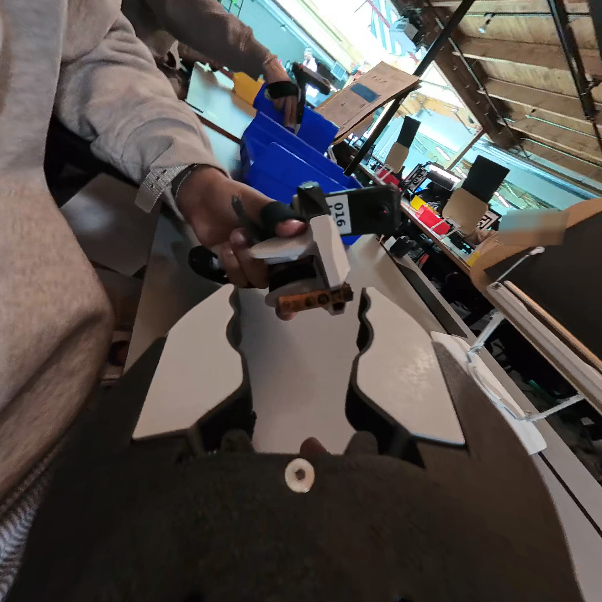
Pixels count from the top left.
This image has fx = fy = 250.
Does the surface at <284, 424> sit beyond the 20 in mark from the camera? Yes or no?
no
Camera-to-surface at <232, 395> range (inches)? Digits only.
2.8
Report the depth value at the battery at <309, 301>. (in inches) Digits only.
5.6
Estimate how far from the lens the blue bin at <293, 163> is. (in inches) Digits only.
16.8
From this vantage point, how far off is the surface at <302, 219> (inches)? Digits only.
7.1
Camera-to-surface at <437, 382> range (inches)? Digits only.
3.0
